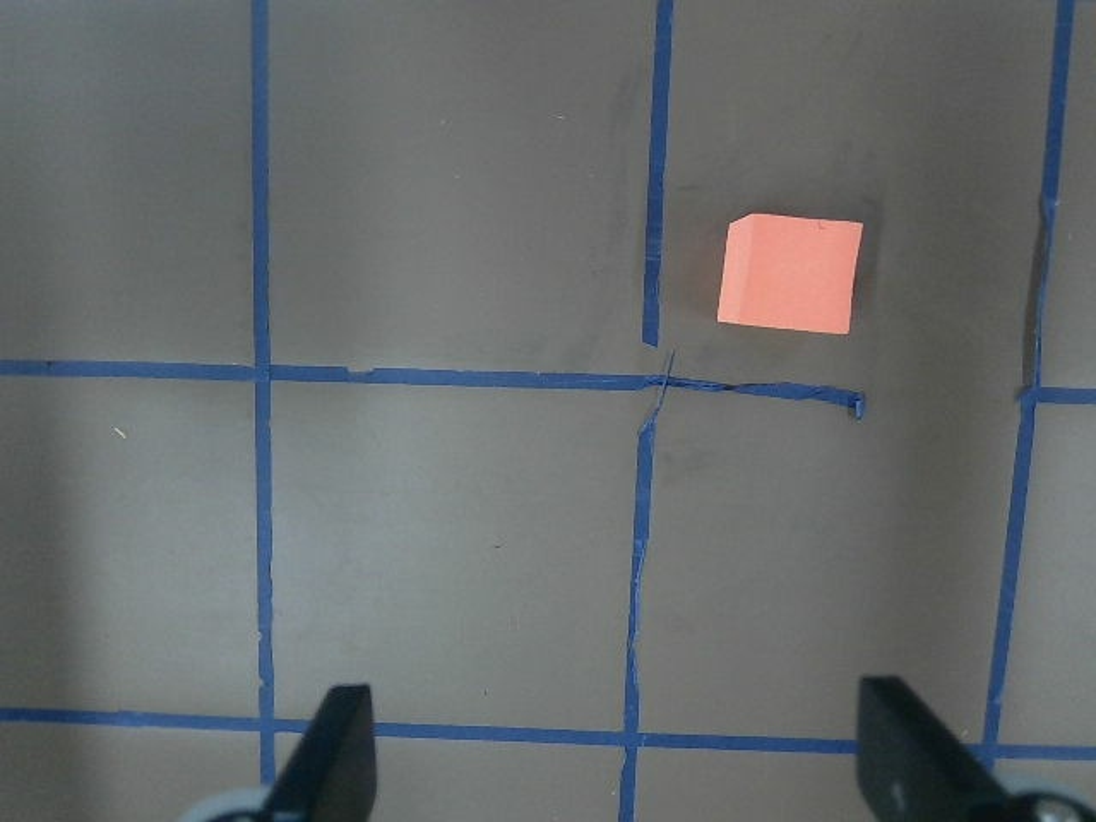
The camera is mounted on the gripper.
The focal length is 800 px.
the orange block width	7.4 centimetres.
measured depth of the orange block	42.3 centimetres.
